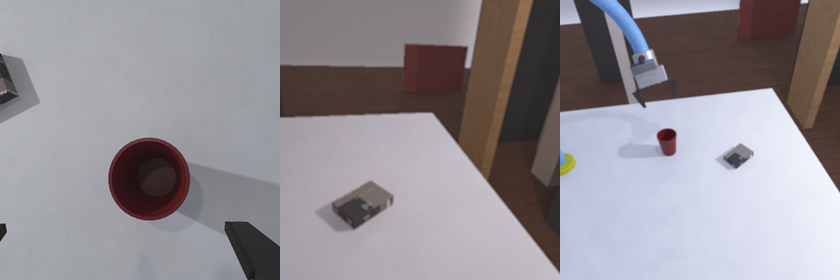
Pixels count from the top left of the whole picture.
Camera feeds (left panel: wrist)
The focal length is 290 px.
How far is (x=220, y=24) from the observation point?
12.79 inches

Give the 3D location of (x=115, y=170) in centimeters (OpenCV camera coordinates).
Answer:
(-2.1, 2.6, 24.8)

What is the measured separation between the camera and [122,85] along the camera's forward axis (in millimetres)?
333

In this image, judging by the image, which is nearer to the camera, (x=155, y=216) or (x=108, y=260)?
(x=155, y=216)

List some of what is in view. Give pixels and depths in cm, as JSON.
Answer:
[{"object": "cup", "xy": [148, 178], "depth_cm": 31.3}]

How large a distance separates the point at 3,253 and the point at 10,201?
0.059 metres

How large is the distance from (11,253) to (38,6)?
0.298 meters

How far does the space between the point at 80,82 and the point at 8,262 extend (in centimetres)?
22.2

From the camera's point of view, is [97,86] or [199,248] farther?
[97,86]

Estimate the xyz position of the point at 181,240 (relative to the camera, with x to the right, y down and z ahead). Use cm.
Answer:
(4.4, 10.6, 30.5)

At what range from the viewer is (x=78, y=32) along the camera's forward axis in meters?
0.349

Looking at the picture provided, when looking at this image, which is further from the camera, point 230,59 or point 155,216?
point 230,59

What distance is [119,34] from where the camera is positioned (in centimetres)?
34.1

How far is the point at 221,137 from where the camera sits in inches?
12.23

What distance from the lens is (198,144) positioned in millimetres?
313

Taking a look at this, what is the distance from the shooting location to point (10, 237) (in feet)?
1.091

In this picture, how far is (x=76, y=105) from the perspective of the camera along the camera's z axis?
33.9 centimetres

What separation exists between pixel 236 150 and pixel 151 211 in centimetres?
11.9
